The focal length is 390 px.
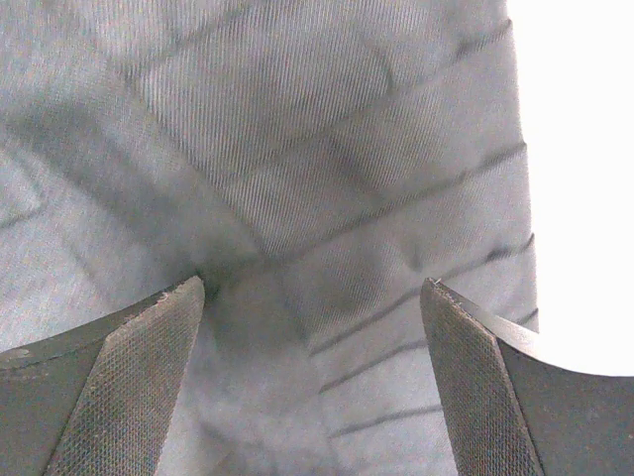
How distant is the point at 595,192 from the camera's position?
0.194 meters

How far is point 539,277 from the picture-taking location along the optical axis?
0.207 m

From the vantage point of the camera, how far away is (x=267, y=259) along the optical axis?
15.7 centimetres

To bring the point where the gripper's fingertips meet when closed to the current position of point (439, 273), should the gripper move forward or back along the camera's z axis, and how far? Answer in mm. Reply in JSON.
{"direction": "forward", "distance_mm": 30}

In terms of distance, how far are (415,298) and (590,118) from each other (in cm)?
11.5

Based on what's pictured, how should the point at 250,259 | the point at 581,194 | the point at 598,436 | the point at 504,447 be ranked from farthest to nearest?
the point at 581,194, the point at 250,259, the point at 504,447, the point at 598,436

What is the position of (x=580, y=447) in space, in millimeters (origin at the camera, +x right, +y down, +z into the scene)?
(39, 33, 59)

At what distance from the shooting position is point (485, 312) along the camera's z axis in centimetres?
10.6

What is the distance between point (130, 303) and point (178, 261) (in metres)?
0.026

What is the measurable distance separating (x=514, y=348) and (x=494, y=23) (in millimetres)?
120

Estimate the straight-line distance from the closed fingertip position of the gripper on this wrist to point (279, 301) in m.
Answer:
0.024

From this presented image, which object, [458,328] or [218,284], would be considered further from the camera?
[218,284]

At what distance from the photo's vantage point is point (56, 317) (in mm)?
154

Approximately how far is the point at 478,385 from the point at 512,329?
1.6 cm

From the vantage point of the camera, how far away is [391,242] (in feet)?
0.555

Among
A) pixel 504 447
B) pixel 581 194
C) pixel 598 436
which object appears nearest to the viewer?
pixel 598 436

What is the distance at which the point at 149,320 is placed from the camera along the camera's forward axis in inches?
4.09

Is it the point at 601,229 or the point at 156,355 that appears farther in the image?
the point at 601,229

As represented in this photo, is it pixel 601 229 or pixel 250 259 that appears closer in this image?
pixel 250 259

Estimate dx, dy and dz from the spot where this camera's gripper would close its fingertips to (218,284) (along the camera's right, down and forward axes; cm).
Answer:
(-3.8, 0.1, 1.0)

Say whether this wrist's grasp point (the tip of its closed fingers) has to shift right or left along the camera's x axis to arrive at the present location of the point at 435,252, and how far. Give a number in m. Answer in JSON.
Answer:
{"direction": "right", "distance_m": 0.055}

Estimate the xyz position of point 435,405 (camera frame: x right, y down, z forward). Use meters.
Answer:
(0.058, 0.090, 0.206)

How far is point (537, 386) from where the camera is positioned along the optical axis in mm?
66

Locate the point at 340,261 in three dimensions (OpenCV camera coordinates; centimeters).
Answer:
(0.6, 1.1, 16.7)

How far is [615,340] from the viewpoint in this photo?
245 millimetres

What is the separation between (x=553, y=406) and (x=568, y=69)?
15.5 cm

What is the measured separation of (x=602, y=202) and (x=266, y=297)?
176 millimetres
